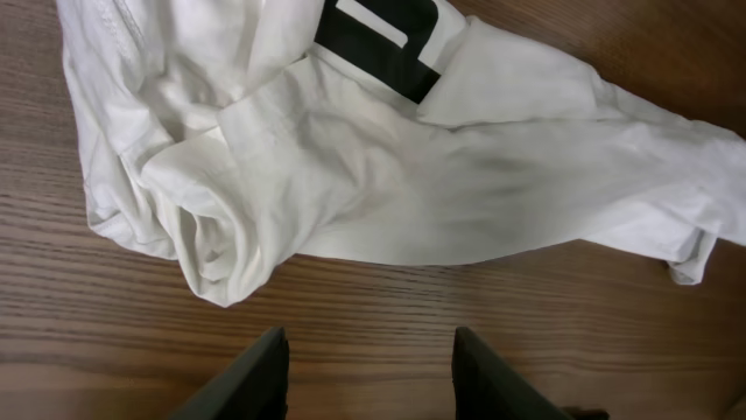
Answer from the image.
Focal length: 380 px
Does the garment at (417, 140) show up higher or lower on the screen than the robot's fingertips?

Higher

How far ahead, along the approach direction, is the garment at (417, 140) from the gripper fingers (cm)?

15.3 cm

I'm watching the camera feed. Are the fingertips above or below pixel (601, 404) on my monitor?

Above

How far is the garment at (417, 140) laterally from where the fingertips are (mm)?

Right: 27 mm

